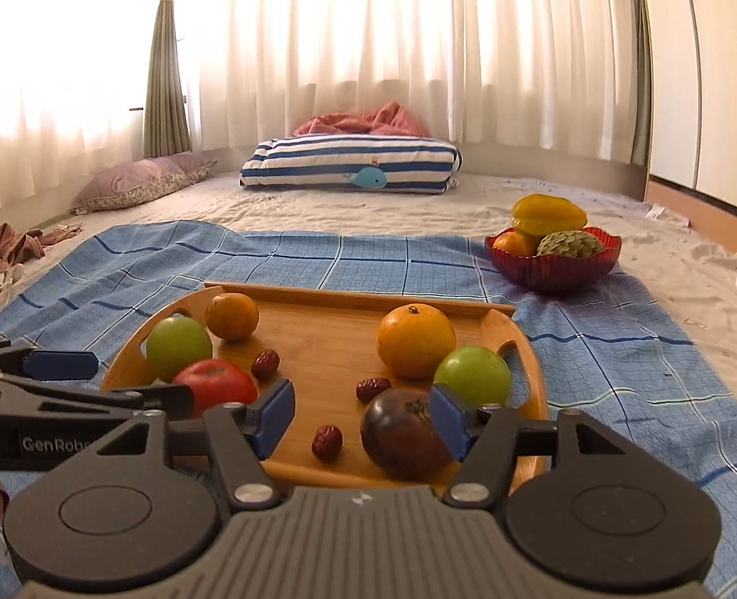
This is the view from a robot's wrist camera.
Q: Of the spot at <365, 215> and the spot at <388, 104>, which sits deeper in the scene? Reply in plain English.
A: That's the spot at <388, 104>.
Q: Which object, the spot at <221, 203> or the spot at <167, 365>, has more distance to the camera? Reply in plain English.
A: The spot at <221, 203> is further.
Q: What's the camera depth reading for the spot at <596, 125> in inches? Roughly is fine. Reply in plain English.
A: Depth: 52 in.
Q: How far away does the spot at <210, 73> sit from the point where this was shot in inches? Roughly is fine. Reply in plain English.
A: It's roughly 58 in from the lens.
